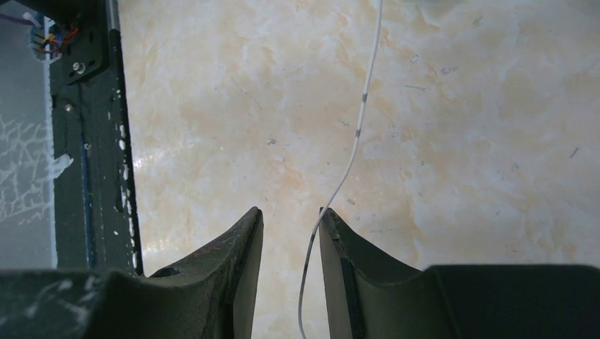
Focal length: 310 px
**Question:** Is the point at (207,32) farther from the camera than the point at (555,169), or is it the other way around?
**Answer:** point at (207,32)

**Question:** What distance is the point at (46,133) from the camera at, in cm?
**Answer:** 38.1

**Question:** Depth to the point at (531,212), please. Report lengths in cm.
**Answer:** 18.7

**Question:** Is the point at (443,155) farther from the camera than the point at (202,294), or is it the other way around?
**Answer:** point at (443,155)

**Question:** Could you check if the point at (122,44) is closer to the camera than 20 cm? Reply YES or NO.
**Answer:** NO

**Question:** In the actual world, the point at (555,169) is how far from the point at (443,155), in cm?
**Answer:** 6.3

